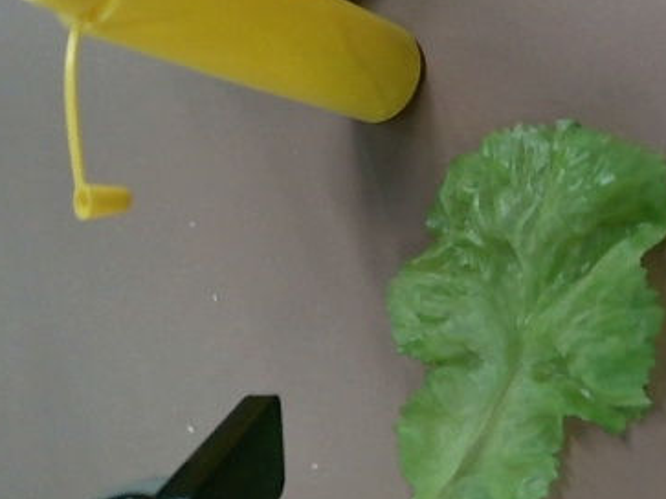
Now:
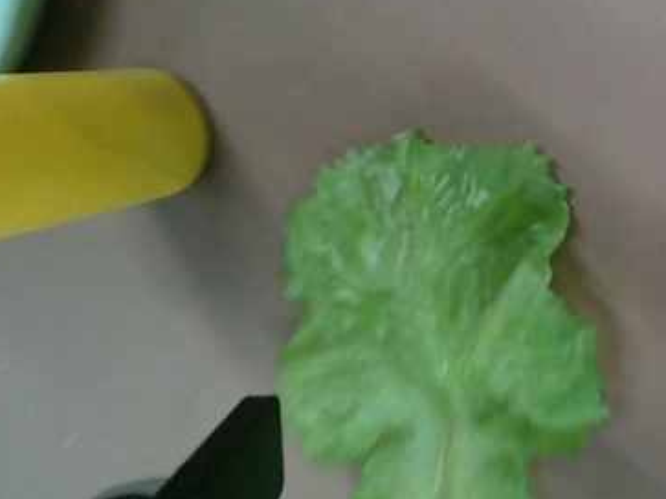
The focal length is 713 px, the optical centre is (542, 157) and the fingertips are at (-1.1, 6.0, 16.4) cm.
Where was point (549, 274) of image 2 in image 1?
[641, 255]
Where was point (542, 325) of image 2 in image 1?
[621, 287]
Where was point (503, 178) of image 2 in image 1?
[631, 171]
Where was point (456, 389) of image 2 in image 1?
[529, 342]
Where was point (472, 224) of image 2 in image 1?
[593, 198]
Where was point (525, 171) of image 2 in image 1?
[650, 173]
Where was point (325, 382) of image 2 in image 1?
[430, 291]
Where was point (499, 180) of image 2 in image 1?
[627, 171]
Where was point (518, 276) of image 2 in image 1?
[615, 249]
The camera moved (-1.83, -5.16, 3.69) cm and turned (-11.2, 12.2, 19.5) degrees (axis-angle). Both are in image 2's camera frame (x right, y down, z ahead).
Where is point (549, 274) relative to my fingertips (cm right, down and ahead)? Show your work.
Match in image 1: (641, 255)
Lens distortion: small
Without the rotation = (641, 255) rotated by (11.2, -12.2, -19.5) degrees = (494, 104)
Disparity in y = 104 - 274 = -170 px
Pixels from centre = 104 - 157 = -53 px
Depth = (focal length * move down - pixels from centre * move ahead) / disparity = (713 * (-5.16) - (-53) * 3.69) / (-170) = (-3679.08 - (-195.57)) / (-170) = -3483.51 / (-170) = 20.5 cm
Right of the camera = (x - centre x) * depth / focal length = (549 - 542) * 20.5 / 713 = 0.2 cm
Down from the camera = (y - centre y) * depth / focal length = (274 - 157) * 20.5 / 713 = 3.4 cm
From the fingertips = (right, down, depth) - fingertips = (0.2, 3.4, 20.5) - (-1.1, 6.0, 16.4) = (1.3, -2.6, 4.1) cm
Between the fingers? no
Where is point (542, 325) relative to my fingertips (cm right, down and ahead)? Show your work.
Match in image 1: (621, 287)
Lens distortion: small
Without the rotation = (621, 287) rotated by (11.2, -12.2, -19.5) degrees = (486, 140)
Disparity in y = 140 - 325 = -185 px
Pixels from centre = 140 - 157 = -17 px
Depth = (focal length * move down - pixels from centre * move ahead) / disparity = (713 * (-5.16) - (-17) * 3.69) / (-185) = (-3679.08 - (-62.73)) / (-185) = -3616.35 / (-185) = 19.5 cm
Right of the camera = (x - centre x) * depth / focal length = (542 - 542) * 19.5 / 713 = 0.0 cm
Down from the camera = (y - centre y) * depth / focal length = (325 - 157) * 19.5 / 713 = 4.6 cm
From the fingertips = (right, down, depth) - fingertips = (0.0, 4.6, 19.5) - (-1.1, 6.0, 16.4) = (1.1, -1.4, 3.1) cm
Between the fingers? no
